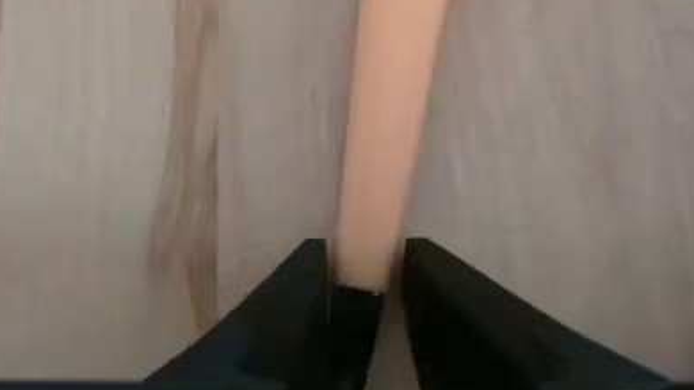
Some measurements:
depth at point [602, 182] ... 9.7 centimeters
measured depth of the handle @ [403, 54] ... 8.2 centimeters
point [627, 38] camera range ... 9.7 centimeters
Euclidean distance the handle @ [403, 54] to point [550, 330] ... 4.1 centimeters
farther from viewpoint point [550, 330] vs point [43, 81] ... point [43, 81]
